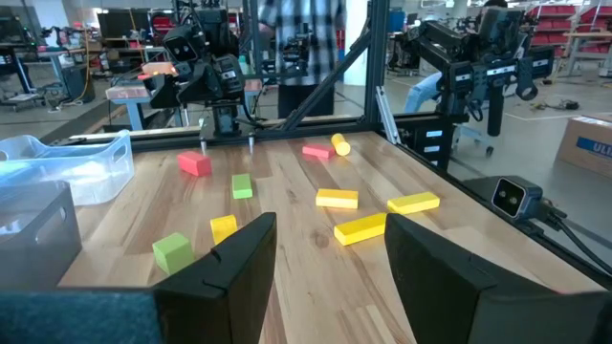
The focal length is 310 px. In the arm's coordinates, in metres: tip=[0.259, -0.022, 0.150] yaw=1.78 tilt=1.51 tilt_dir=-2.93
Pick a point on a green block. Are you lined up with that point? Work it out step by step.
Green block: at (173, 252)
Going straight down, the gripper lands: below the image
Gap right in the image ≈ -0.160 m
Gap up in the image ≈ 0.178 m
Image right, in the arm's axes = (cos(yaw), sin(yaw)) = (cos(1.78), sin(1.78)) = (-0.208, 0.978)
Image up, in the arm's axes = (-sin(yaw), cos(yaw)) = (-0.978, -0.208)
Move = gap right × image right + gap up × image up = -0.160 × (-0.208, 0.978) + 0.178 × (-0.978, -0.208) = (-0.141, -0.194) m
Target = tip + move = (0.259, -0.022) + (-0.141, -0.194) = (0.118, -0.216) m
Length of the move = √((-0.141)² + (-0.194)²) = 0.240 m
Lined up (within 0.02 m)? 0.240 ≥ 0.02, so no
